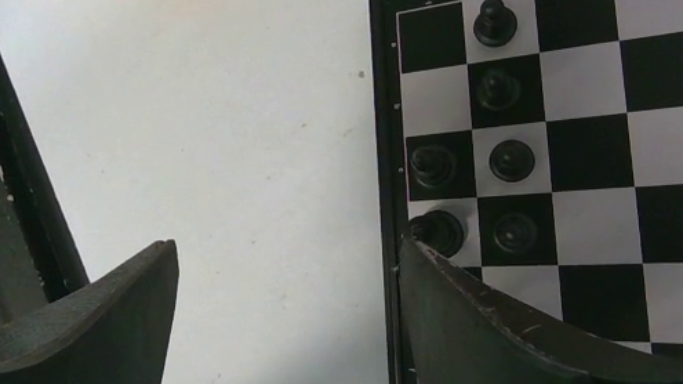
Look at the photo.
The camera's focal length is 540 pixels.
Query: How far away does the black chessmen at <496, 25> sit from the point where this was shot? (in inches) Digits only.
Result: 10.5
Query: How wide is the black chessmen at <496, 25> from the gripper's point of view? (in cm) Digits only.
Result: 2.1
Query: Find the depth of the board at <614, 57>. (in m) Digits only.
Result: 0.257
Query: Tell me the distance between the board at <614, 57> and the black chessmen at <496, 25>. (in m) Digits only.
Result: 0.058
